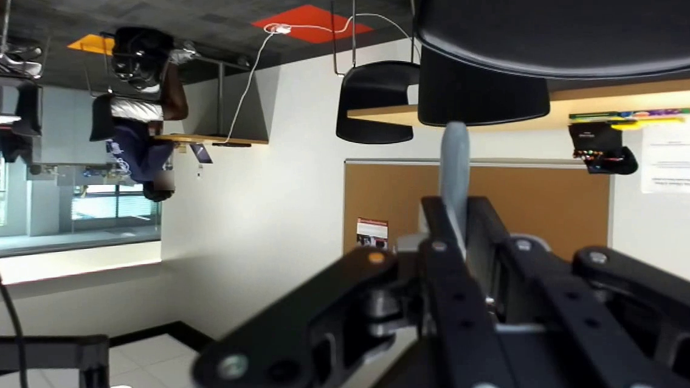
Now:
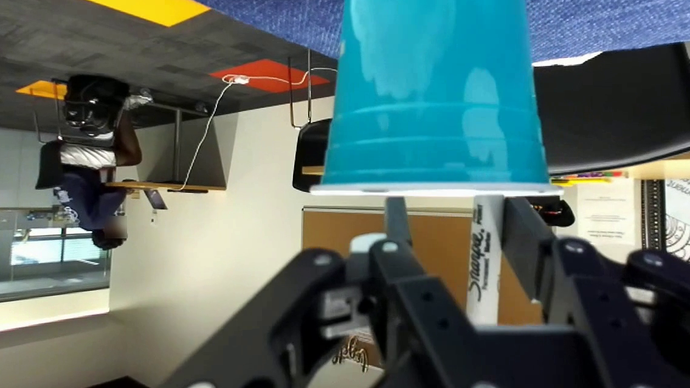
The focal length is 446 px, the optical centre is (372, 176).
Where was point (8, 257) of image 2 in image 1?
[69, 212]
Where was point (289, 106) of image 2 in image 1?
[331, 56]
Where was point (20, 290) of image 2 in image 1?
[80, 241]
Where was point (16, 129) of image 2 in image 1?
[69, 86]
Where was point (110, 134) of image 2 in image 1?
[157, 86]
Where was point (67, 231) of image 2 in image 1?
[121, 188]
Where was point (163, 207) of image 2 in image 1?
[209, 161]
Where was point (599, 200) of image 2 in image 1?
[668, 145]
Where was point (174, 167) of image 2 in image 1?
[218, 122]
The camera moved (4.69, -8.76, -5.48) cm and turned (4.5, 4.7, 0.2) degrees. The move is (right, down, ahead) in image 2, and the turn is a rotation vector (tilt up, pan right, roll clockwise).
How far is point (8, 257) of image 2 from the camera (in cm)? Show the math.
Match in image 1: (69, 212)
Lens distortion: small
Corrected for the turn = (69, 212) rotated by (-4.5, -4.7, -0.2) degrees = (9, 252)
Disparity in y = 252 - 257 = -5 px, too small to triangulate
Depth ~ 460.4 cm
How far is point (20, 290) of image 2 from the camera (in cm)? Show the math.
Match in image 1: (80, 241)
Lens distortion: small
Corrected for the turn = (80, 241) rotated by (-4.5, -4.7, -0.2) degrees = (20, 284)
Disparity in y = 284 - 290 = -6 px, too small to triangulate
Depth ~ 467.3 cm
